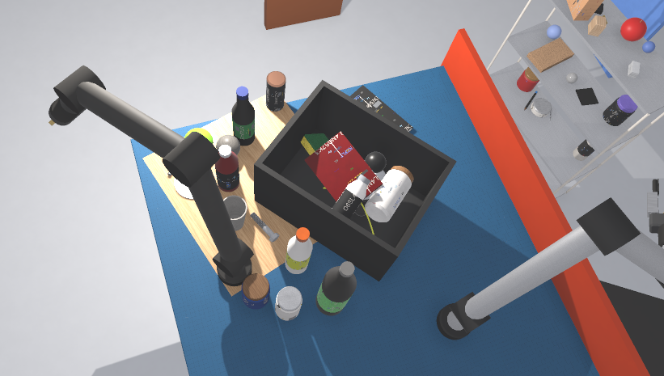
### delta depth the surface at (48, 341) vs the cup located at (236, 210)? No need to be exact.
2 ft.

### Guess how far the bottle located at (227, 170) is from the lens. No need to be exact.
5 ft.

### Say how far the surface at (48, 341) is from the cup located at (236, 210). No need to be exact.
4 ft.

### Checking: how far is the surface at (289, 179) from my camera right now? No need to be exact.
5 ft.

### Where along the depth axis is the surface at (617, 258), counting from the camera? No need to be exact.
9 ft.

